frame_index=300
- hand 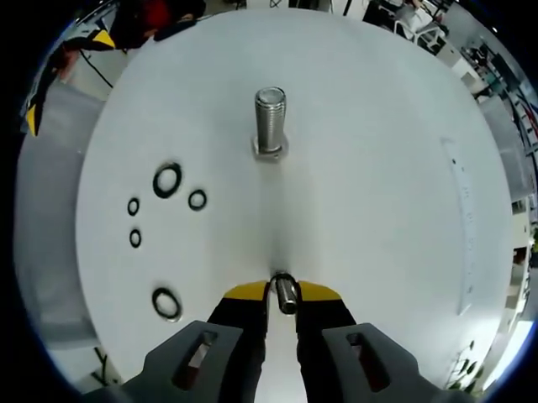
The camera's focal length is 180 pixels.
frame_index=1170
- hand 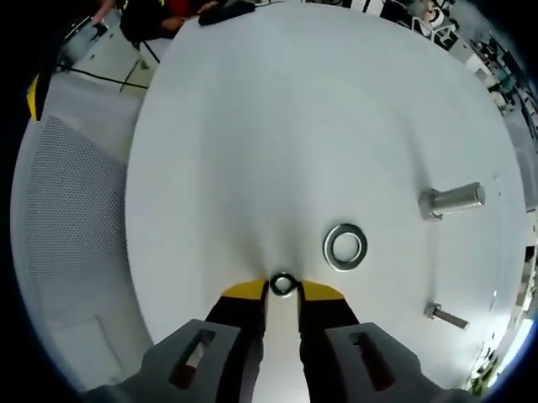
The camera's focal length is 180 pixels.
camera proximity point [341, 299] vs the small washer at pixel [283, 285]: point [341, 299]
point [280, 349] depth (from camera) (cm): 11.6
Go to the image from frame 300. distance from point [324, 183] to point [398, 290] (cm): 13.6
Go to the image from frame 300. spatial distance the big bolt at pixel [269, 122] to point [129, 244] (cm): 17.5
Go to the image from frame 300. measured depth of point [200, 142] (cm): 15.5
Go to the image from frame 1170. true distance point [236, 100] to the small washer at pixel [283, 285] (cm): 16.7
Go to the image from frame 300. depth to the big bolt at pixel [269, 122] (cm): 10.6
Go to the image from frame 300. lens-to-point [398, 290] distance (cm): 13.4
